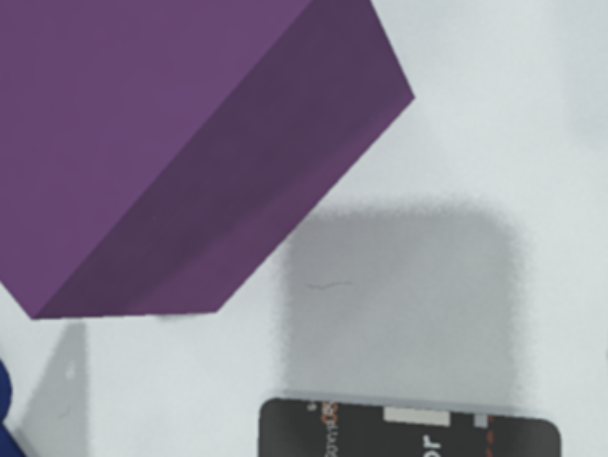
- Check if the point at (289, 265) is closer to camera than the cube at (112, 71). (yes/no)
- no
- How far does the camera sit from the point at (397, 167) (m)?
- It's about 0.131 meters away.
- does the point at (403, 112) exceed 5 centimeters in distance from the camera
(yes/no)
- yes
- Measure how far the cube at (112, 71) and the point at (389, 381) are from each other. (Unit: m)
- ~0.074 meters
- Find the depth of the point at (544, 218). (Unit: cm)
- Somewhere near 12.2 centimeters.
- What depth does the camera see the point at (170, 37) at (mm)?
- The camera is 83 millimeters from the point at (170, 37).
